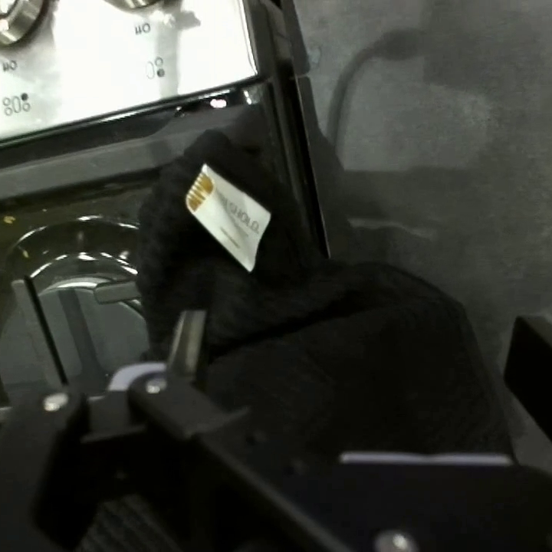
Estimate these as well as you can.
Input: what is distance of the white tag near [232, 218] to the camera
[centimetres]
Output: Maybe 23.0 cm.
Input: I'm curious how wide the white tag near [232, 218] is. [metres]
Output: 0.024 m, roughly.
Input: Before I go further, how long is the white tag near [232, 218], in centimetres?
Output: I'd guess 3.7 cm.
